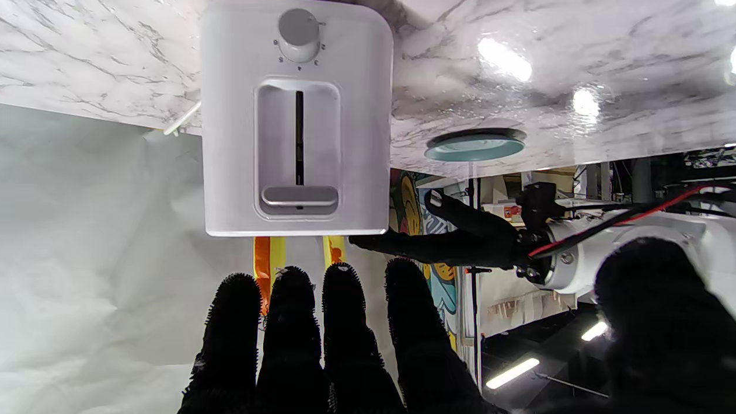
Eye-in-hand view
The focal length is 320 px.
[request] depth of the spot at pixel (568, 330)
[millimetres]
[reply] about 5134 millimetres
[request] What's the depth of the spot at pixel (298, 161) in this frame, in millimetres?
[reply] about 208 millimetres
[request] Ranking the spot at pixel (684, 32) and the spot at pixel (272, 17) by distance from the camera, which comes out farther?
[reply] the spot at pixel (684, 32)
[request] depth of the spot at pixel (76, 142)
[millimetres]
[reply] about 625 millimetres
[request] distance the spot at pixel (76, 142) and the spot at pixel (272, 17)
[millimetres]
[reply] about 678 millimetres
